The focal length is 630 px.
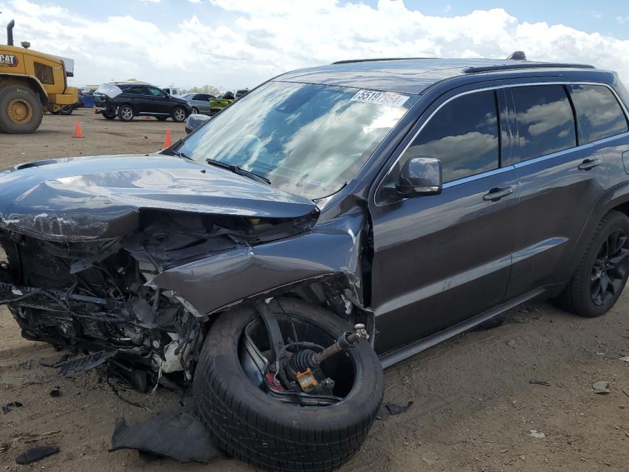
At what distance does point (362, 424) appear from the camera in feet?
9.43

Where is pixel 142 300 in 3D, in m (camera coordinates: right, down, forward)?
(-0.81, 0.30, 2.93)

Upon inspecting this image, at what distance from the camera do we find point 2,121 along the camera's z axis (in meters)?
16.6

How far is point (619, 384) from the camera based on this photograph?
13.5 feet

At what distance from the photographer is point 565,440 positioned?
3.43 meters

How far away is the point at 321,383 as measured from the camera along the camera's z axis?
3.02 meters

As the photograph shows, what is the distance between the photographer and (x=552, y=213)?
4.32 meters

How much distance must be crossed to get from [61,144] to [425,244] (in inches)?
541

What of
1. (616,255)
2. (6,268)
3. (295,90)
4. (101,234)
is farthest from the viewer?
(616,255)

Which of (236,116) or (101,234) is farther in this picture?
(236,116)

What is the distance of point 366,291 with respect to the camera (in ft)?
11.0

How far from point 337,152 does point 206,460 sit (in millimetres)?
1761

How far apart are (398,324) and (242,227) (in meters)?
1.12

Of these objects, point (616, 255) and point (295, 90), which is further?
point (616, 255)

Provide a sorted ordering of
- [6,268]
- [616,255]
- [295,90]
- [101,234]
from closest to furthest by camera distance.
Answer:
[101,234], [6,268], [295,90], [616,255]

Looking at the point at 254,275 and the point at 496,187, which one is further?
the point at 496,187

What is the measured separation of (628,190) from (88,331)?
413cm

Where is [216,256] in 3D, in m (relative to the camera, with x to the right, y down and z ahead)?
(-0.44, 0.09, 2.81)

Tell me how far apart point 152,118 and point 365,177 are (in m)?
28.9

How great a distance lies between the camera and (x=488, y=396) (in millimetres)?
3871

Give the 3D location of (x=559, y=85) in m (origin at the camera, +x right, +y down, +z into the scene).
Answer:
(1.77, -1.09, 4.58)

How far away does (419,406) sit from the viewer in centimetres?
369

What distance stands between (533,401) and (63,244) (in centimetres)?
285
